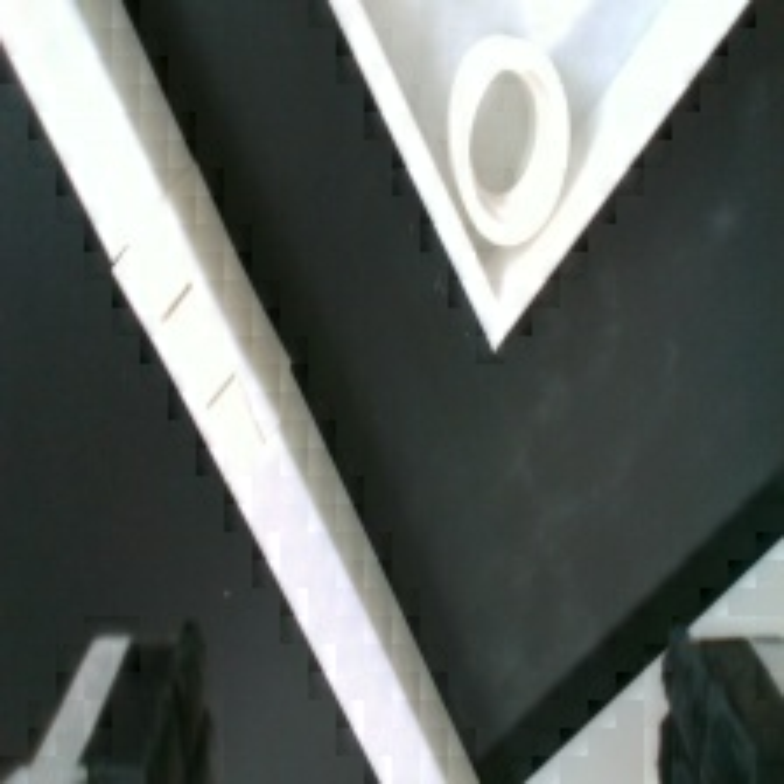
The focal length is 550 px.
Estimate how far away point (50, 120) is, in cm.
15.3
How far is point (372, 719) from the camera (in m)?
0.203
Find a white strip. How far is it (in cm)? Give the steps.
Location: (218, 369)
Opposite edges: (189, 416), (287, 368)
Size in pixels = √((287 - 189)² + (416 - 368)²) = 109 px
Physical size ≈ 3.4 cm
Depth = focal length · physical size / size in pixels = 550 · 3.4 / 109 = 17.2 cm
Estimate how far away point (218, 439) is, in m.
0.175
